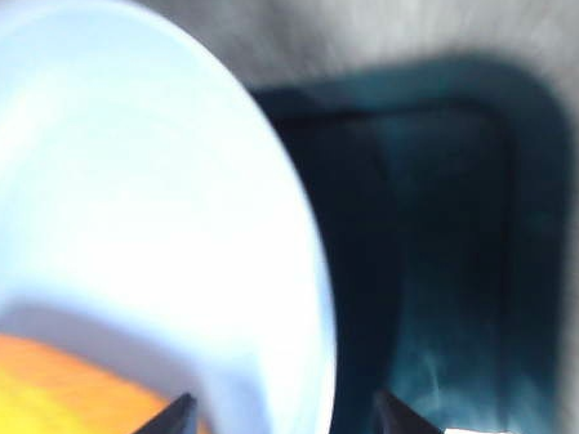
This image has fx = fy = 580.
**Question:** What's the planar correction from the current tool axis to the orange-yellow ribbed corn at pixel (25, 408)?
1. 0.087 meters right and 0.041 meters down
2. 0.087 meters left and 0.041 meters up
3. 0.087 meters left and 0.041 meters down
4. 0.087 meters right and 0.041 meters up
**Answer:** 3

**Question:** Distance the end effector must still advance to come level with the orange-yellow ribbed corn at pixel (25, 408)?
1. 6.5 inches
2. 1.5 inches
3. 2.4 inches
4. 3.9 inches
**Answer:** 3

